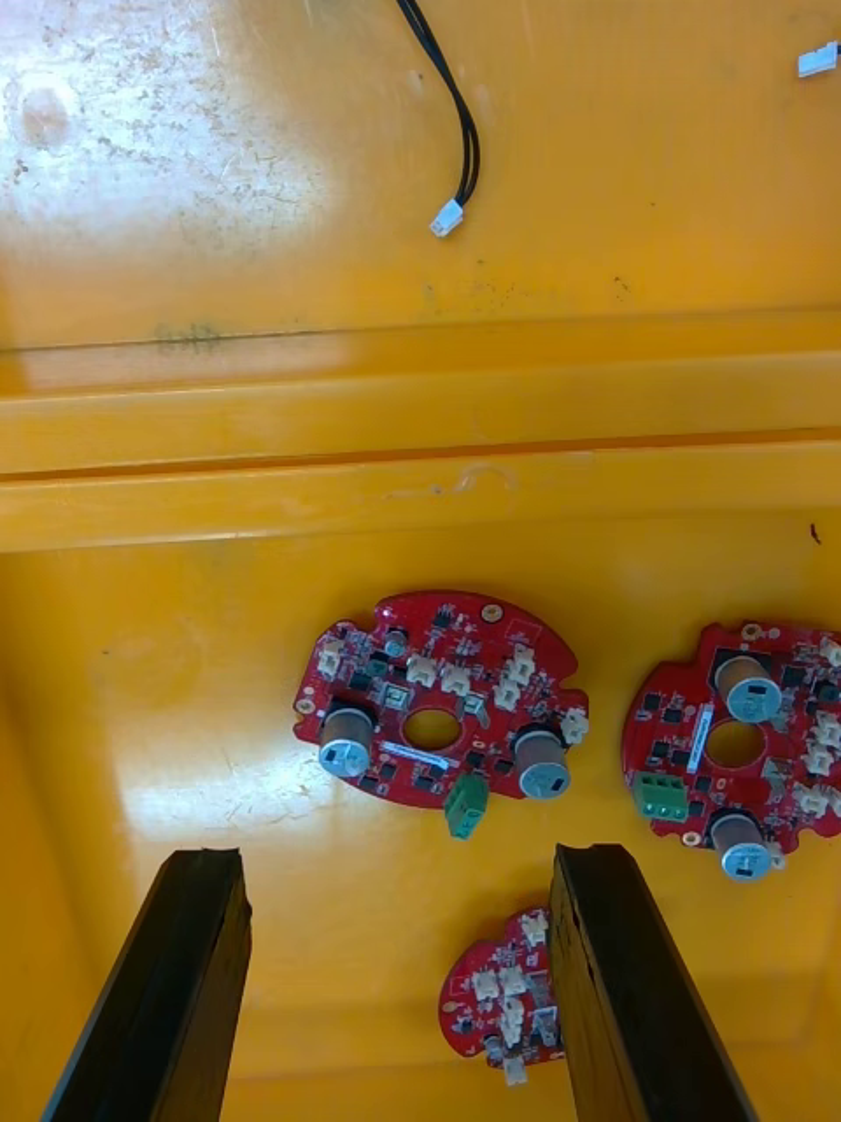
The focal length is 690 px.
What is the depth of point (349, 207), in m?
0.182
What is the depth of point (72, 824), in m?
0.248
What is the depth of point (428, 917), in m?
0.270
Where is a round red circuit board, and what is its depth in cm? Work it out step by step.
Position in the image: (498, 672)
Opposite edges: (296, 699), (586, 699)
Apparent span = 586 − 296 = 290 px
Physical span ≈ 9.4 cm
Distance = focal length × physical span ÷ apparent span = 690 × 9.4 ÷ 290 = 22.4 cm
